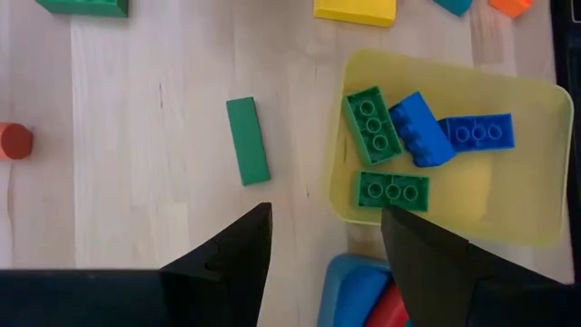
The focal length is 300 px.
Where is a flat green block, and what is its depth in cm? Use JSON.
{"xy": [247, 141], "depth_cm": 25.2}
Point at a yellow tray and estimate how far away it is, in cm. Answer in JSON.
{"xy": [526, 209], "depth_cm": 25.8}
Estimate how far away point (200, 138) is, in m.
0.262
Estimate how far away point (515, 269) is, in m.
0.061
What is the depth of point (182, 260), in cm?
6.4
